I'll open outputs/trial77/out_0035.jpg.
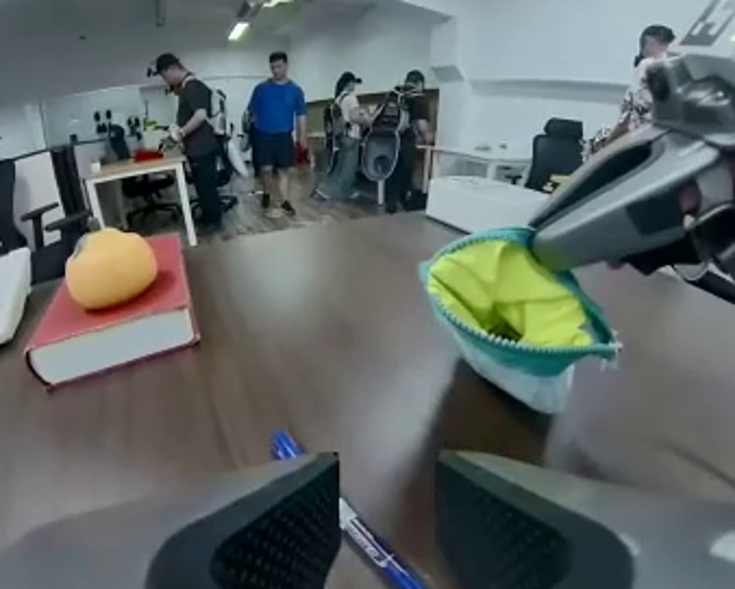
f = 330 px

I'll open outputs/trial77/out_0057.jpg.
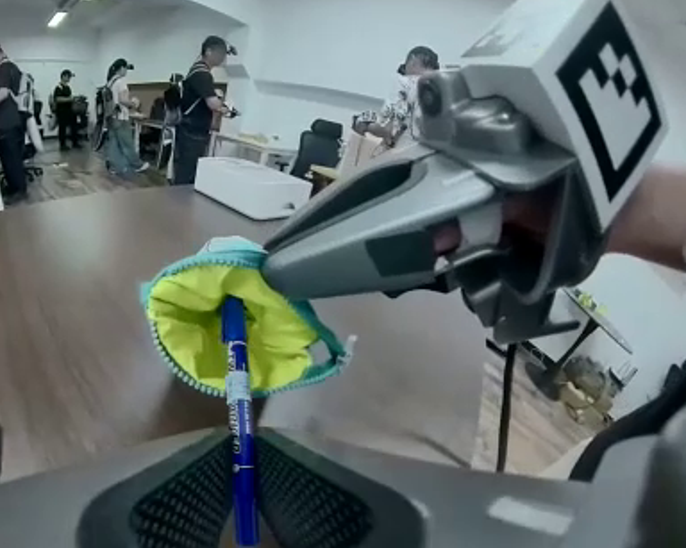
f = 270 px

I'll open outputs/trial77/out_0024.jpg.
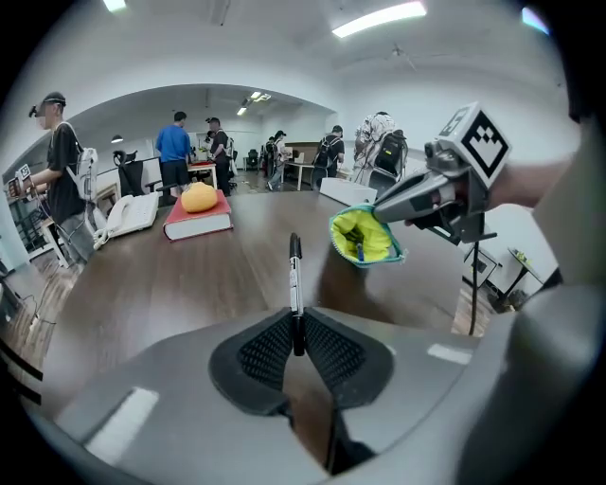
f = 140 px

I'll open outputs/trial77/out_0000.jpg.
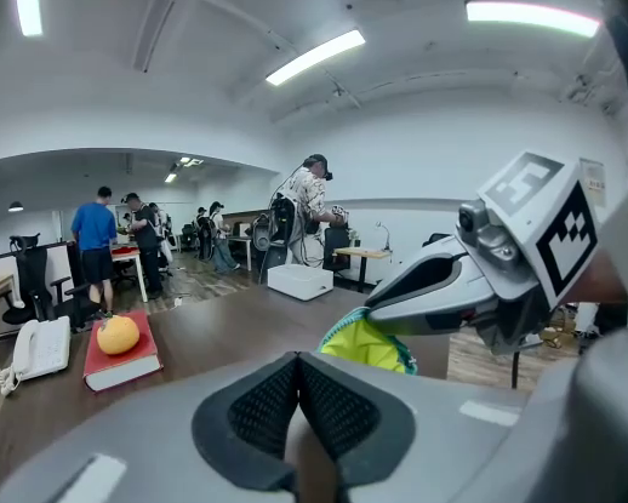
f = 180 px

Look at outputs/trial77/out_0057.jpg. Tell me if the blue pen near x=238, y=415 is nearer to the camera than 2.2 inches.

No

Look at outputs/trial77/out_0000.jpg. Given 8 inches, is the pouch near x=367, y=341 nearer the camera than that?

Yes

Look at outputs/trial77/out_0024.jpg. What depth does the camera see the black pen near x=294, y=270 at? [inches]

Around 5.6 inches

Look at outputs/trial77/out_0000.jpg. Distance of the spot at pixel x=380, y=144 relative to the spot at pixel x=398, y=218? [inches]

Around 49.2 inches

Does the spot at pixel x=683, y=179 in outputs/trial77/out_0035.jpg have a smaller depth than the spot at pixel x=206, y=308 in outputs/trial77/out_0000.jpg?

Yes

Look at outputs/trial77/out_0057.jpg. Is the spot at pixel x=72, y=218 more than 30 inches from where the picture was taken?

No

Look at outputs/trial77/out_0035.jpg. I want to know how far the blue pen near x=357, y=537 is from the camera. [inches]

Around 6.4 inches

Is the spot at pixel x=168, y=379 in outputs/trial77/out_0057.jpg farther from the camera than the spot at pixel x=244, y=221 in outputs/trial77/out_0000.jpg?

No

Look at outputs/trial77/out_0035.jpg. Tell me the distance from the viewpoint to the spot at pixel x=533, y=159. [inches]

Around 104.2 inches

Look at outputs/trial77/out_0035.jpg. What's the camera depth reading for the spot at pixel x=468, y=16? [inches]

Around 111.9 inches

